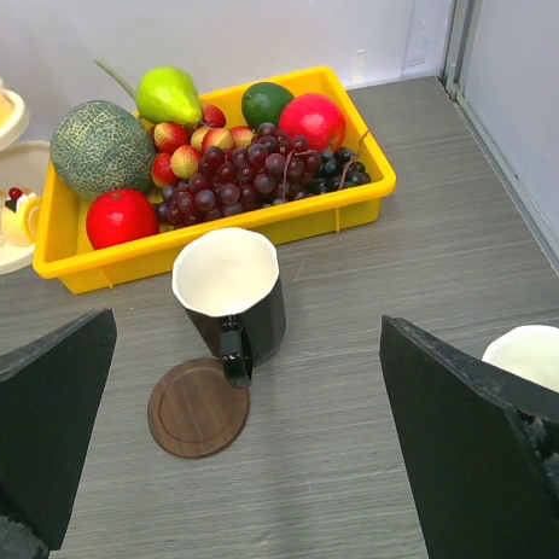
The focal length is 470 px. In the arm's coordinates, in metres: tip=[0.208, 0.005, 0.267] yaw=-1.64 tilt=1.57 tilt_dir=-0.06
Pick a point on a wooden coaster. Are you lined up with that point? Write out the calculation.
Wooden coaster: at (196, 413)
Going straight down, the gripper lands at: (311, 514)
Offset right in the image ~ -0.093 m
Offset up in the image ~ 0.080 m
Image right, in the arm's axes = (cos(yaw), sin(yaw)) = (cos(-1.64), sin(-1.64)) = (-0.069, -0.998)
Image up, in the arm's axes = (-sin(yaw), cos(yaw)) = (0.998, -0.069)
Move = offset right * image right + offset up * image up = -0.093 * (-0.069, -0.998) + 0.080 * (0.998, -0.069) = (0.086, 0.087) m
Goal = tip + move = (0.208, 0.005) + (0.086, 0.087) = (0.294, 0.092) m
Distance to move = sqrt(0.086**2 + 0.087**2) = 0.122 m
Lined up (within 0.02 m)? 0.122 >= 0.02, so no
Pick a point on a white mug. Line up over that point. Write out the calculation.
White mug: at (549, 356)
Going straight down, the gripper lands at: (311, 514)
Offset right in the image ~ 0.161 m
Offset up in the image ~ 0.064 m
Image right, in the arm's axes = (cos(yaw), sin(yaw)) = (cos(-1.64), sin(-1.64)) = (-0.069, -0.998)
Image up, in the arm's axes = (-sin(yaw), cos(yaw)) = (0.998, -0.069)
Move = offset right * image right + offset up * image up = 0.161 * (-0.069, -0.998) + 0.064 * (0.998, -0.069) = (0.053, -0.165) m
Goal = tip + move = (0.208, 0.005) + (0.053, -0.165) = (0.261, -0.160) m
Distance to move = sqrt(0.053**2 + (-0.165)**2) = 0.173 m
Already lined up (within 0.02 m)? 0.173 >= 0.02, so no
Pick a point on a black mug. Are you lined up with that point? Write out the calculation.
Black mug: at (228, 287)
Going straight down, the gripper lands at: (311, 514)
Offset right in the image ~ -0.047 m
Offset up in the image ~ 0.142 m
Image right, in the arm's axes = (cos(yaw), sin(yaw)) = (cos(-1.64), sin(-1.64)) = (-0.069, -0.998)
Image up, in the arm's axes = (-sin(yaw), cos(yaw)) = (0.998, -0.069)
Move = offset right * image right + offset up * image up = -0.047 * (-0.069, -0.998) + 0.142 * (0.998, -0.069) = (0.145, 0.037) m
Goal = tip + move = (0.208, 0.005) + (0.145, 0.037) = (0.353, 0.042) m
Distance to move = sqrt(0.145**2 + 0.037**2) = 0.150 m
Lined up (within 0.02 m)? 0.150 >= 0.02, so no
